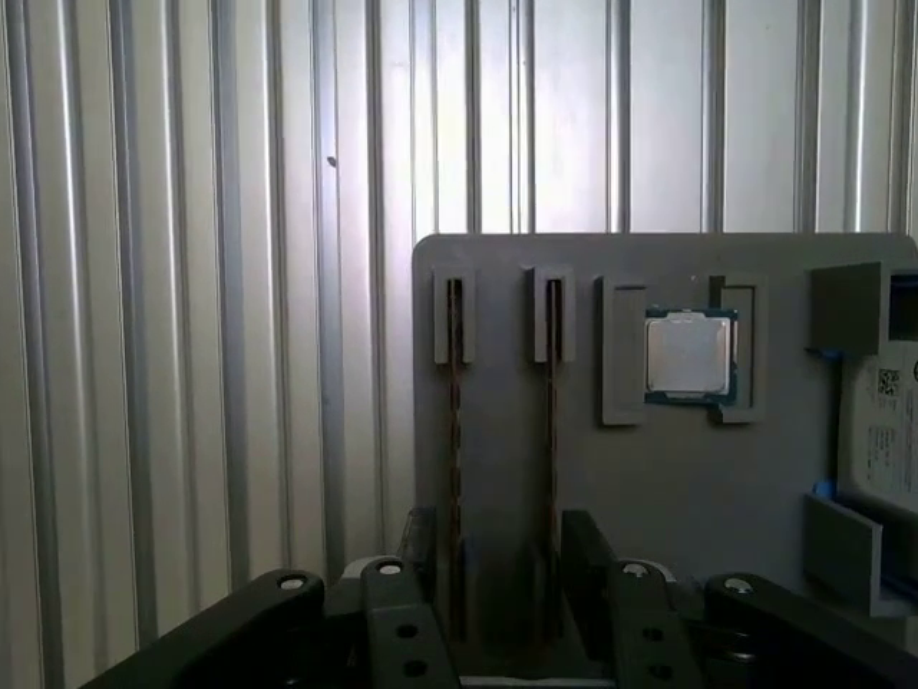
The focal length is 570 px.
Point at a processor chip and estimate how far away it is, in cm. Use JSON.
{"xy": [690, 343], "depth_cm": 21.9}
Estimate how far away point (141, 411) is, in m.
0.232
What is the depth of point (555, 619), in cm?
22.9
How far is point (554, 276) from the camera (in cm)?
20.2
